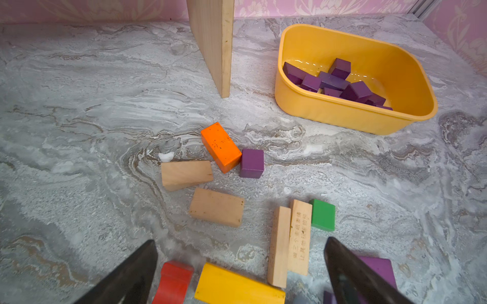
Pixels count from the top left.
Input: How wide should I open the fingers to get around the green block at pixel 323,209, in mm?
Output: 31 mm.
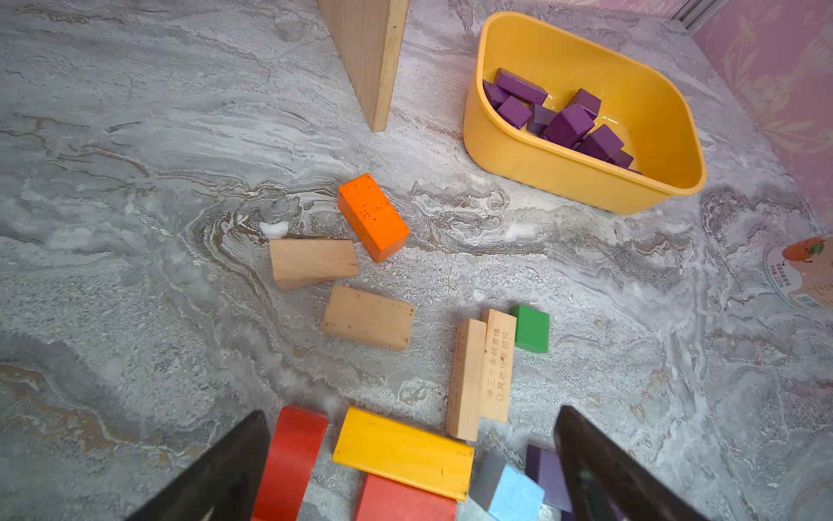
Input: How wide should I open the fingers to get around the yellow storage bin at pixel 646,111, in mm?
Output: 169 mm.
